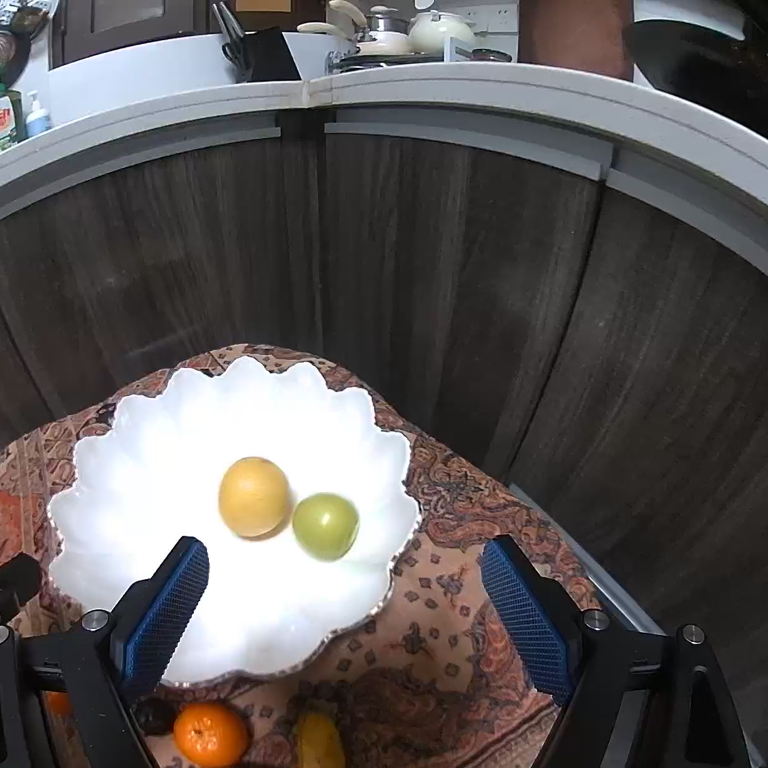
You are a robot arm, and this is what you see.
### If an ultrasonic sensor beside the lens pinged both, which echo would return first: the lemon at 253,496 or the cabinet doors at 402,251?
the lemon

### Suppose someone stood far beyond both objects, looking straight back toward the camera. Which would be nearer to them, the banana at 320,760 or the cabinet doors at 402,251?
the cabinet doors

